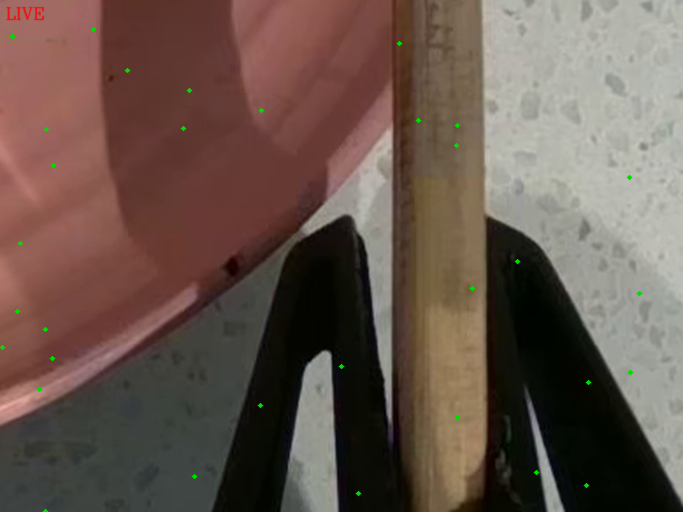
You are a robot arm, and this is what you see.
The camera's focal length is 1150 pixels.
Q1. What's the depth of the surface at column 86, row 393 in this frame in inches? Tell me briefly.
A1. 6 inches.

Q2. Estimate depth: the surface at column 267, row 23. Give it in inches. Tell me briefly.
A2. Estimated at 6 inches.

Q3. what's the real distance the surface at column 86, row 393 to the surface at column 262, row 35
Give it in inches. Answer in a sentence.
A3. They're about 2 inches apart.

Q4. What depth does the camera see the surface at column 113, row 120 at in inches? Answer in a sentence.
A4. It's roughly 5 inches from the lens.

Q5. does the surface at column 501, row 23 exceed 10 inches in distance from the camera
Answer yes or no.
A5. no

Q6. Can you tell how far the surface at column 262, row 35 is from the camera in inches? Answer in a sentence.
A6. I'd estimate 6 inches.

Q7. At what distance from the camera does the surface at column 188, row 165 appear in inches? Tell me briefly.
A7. About 5 inches from the camera.

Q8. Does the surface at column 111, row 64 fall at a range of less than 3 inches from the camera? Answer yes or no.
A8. no

